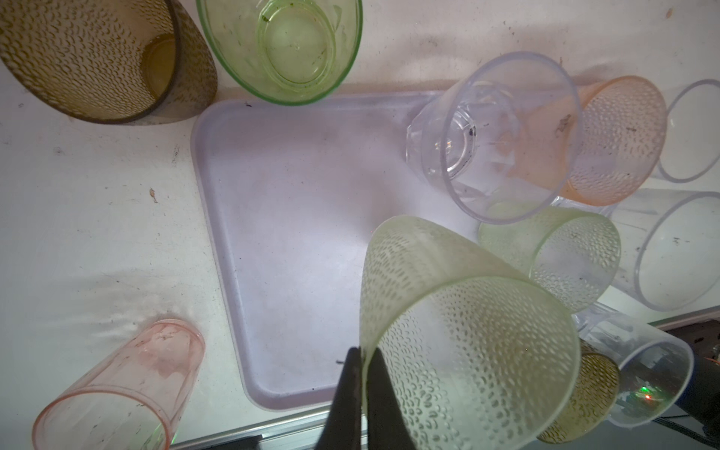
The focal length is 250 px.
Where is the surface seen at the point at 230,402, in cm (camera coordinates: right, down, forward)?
(-13.0, 17.0, 25.2)

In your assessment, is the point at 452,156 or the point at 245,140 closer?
the point at 245,140

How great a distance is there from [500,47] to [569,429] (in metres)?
0.288

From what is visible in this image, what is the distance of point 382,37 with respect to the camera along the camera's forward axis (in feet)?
0.625

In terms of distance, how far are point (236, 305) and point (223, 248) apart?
5.1cm

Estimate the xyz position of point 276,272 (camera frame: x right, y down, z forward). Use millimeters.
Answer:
(-75, 42, 223)

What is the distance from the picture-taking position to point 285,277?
226 millimetres

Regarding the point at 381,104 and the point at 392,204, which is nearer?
the point at 381,104

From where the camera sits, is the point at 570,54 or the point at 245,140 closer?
the point at 245,140

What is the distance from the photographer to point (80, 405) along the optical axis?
0.163m

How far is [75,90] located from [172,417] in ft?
0.616

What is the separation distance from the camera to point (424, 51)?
197 millimetres

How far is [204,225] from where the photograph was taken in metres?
0.206

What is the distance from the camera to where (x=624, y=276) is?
0.593ft

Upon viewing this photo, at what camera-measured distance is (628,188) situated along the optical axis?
0.543 ft

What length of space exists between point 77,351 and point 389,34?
357mm

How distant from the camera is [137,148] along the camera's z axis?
0.606 feet

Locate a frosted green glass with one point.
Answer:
[459, 330]
